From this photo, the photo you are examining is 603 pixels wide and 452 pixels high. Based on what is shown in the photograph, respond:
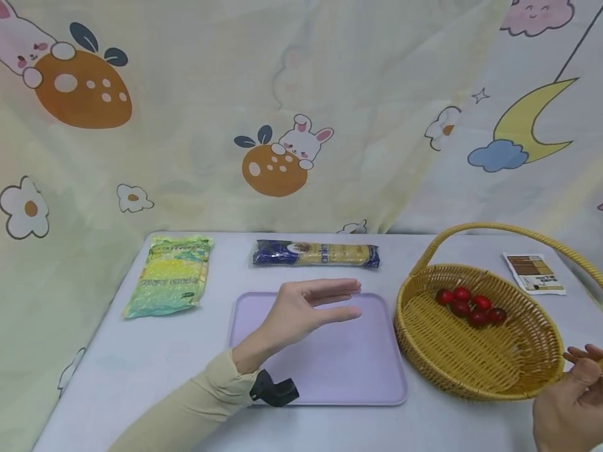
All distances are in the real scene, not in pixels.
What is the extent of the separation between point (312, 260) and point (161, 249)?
34.4 centimetres

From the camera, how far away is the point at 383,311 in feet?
1.919

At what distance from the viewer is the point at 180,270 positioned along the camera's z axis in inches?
24.26

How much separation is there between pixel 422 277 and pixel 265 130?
0.435 meters

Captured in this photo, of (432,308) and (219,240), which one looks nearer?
(432,308)

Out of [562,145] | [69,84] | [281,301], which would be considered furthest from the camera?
[562,145]

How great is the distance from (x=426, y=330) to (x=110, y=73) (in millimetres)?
718

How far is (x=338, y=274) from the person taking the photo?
2.140 ft

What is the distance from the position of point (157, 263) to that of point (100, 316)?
14.6cm

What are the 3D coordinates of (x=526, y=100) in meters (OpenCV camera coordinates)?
(0.379, -0.235, 0.501)

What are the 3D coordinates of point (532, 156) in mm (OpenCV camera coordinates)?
(447, -151, 577)

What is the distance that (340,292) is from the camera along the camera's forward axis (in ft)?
1.368

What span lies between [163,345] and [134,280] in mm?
184

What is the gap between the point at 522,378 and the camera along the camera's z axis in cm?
48.6

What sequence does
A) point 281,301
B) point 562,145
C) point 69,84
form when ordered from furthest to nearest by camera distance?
point 562,145, point 69,84, point 281,301

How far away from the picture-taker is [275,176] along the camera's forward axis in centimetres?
58.1

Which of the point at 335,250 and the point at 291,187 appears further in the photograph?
the point at 335,250

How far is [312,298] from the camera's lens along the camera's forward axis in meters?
0.414

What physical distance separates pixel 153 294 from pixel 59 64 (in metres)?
0.440

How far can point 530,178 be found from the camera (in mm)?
628

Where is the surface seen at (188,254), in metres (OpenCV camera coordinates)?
(-0.253, 0.069, 0.649)

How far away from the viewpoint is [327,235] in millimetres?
747

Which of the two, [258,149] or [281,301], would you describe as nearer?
[281,301]
